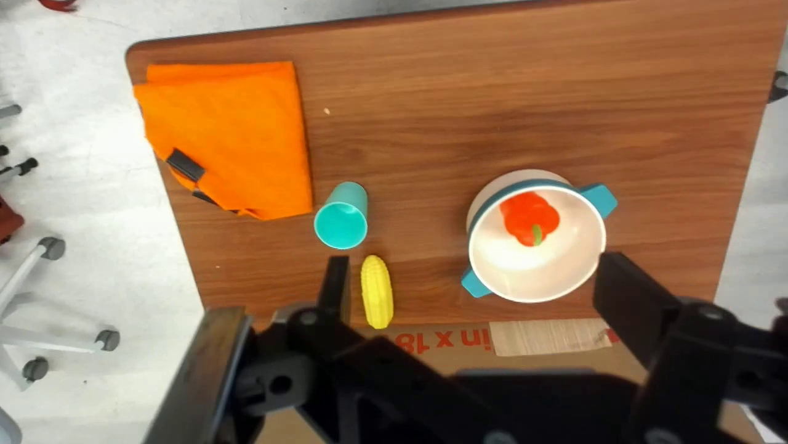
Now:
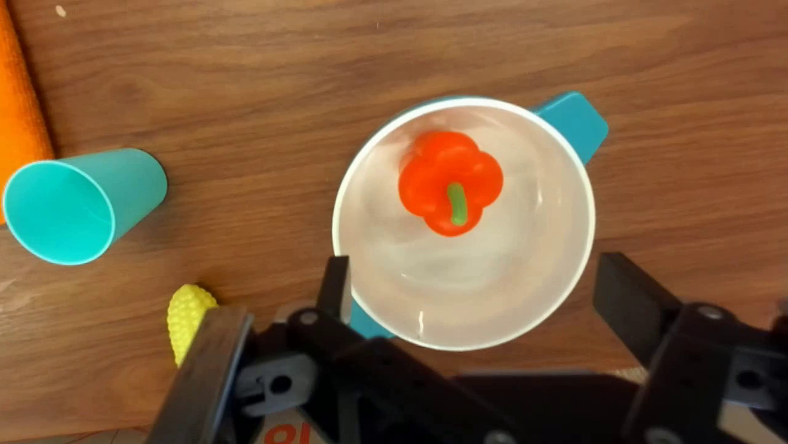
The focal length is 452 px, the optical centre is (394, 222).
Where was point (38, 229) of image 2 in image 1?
[326, 232]
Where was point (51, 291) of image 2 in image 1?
[290, 253]
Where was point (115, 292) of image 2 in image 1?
[326, 256]
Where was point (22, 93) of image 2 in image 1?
[304, 154]
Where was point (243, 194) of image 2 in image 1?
[407, 209]
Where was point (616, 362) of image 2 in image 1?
hidden
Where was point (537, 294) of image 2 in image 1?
[569, 279]
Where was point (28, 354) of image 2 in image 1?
[270, 285]
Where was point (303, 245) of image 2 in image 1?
[436, 238]
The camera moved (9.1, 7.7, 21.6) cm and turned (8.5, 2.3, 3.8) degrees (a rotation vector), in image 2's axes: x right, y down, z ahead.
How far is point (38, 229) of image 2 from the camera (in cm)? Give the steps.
Same point in image 1: (326, 232)
Lens distortion: small
Without the rotation = (326, 232) rotated by (-8.5, -2.3, -3.8) degrees = (309, 305)
Disparity in x = 309 − 38 = 271 px
Pixels from centre = 309 − 394 = -85 px
Depth = (focal length × move right − pixels from centre × move ahead) ÷ disparity = (452 × 9.1 − (-85) × 21.6) ÷ 271 = (4113.2 − (-1836)) ÷ 271 = 5949.2 ÷ 271 = 22.0 cm
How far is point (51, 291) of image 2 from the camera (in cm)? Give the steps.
Same point in image 1: (290, 253)
Lens distortion: small
Without the rotation = (290, 253) rotated by (-8.5, -2.3, -3.8) degrees = (273, 330)
Disparity in x = 273 − 51 = 222 px
Pixels from centre = 273 − 394 = -121 px
Depth = (focal length × move right − pixels from centre × move ahead) ÷ disparity = (452 × 9.1 − (-121) × 21.6) ÷ 222 = (4113.2 − (-2613.6)) ÷ 222 = 6726.8 ÷ 222 = 30.3 cm
